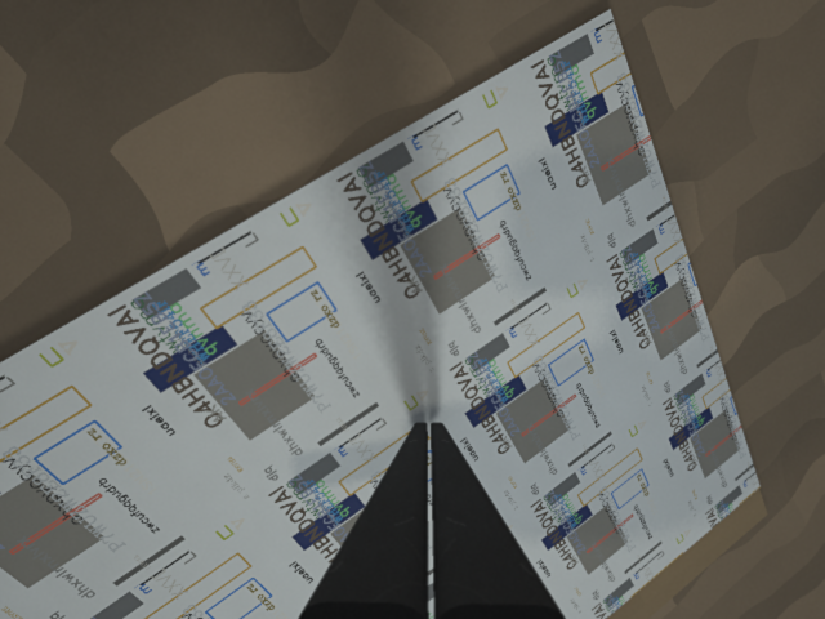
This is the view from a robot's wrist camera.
Input: What move in the plane perpendicular to the gripper's axis makes the tool tip face the sheet of paper seen at column 370, row 333 head-on?
A: left by 0.7 inches, then up by 1.3 inches
B: left by 0.7 inches, then down by 1.3 inches
Output: A
Input: In the wrist-mounted camera's frame, is an up or a down shift needed to point at point column 481, row 235?
A: down
B: up
Output: B
Input: In end-effector terms, how much left/right and up/down until the tool tip points at point column 798, row 288?
A: right by 6.1 inches, then up by 1.4 inches
B: left by 6.1 inches, then down by 1.4 inches
C: right by 6.1 inches, then down by 1.4 inches
D: left by 6.1 inches, then up by 1.4 inches
Output: A
Input: If the gripper were to line up with point column 530, row 453, would it shift left or right?
A: left
B: right
Output: B
Input: Point column 481, row 235 sideways from the fingers: how far (inches)?
Output: right by 0.6 inches
Input: I'm the arm. In my wrist camera, how far is point column 530, row 453 above or below where I'm pointing (inches)?
Output: down by 0.7 inches
Input: Along the viewing direction, how far away is the sheet of paper seen at column 370, row 333?
A: 14.7 inches
B: 9.9 inches
C: 4.6 inches
D: 6.7 inches
Output: C
